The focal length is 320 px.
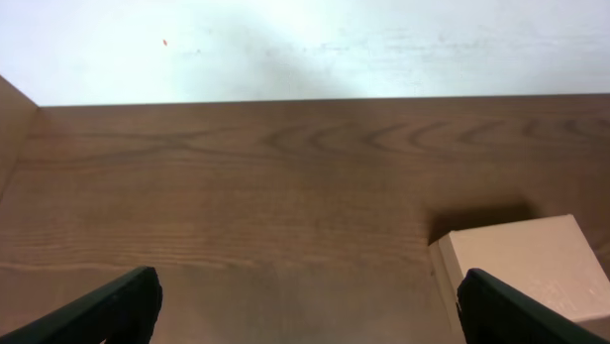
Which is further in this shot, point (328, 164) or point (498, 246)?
point (328, 164)

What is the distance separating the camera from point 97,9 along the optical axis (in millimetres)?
511

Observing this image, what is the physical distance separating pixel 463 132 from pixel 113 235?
2.368ft

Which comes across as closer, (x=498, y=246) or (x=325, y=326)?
(x=498, y=246)

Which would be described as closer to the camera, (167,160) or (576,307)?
(576,307)

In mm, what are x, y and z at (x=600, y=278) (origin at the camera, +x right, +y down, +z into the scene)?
(407, 146, 436)

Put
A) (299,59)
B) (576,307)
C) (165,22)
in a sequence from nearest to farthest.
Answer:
(576,307) → (165,22) → (299,59)

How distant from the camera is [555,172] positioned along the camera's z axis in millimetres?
621

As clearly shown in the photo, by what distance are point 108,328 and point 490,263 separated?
0.497 metres

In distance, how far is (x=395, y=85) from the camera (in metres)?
0.676

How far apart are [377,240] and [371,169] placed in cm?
14.3

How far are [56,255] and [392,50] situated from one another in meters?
0.721

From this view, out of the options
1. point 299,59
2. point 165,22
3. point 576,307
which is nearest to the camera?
point 576,307

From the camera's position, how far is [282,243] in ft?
1.901

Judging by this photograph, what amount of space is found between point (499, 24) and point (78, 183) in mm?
841

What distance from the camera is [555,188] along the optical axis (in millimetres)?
606

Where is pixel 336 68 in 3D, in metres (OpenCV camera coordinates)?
(0.061, -0.203, 0.633)

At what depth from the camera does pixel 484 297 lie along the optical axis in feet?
0.268

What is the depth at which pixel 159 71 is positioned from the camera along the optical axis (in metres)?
0.638

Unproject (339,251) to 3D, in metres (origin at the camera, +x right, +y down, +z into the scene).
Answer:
(0.060, 0.140, 0.569)

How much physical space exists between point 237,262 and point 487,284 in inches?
20.83

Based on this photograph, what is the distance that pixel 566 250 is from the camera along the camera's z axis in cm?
45.5

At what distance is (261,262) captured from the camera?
56.5cm
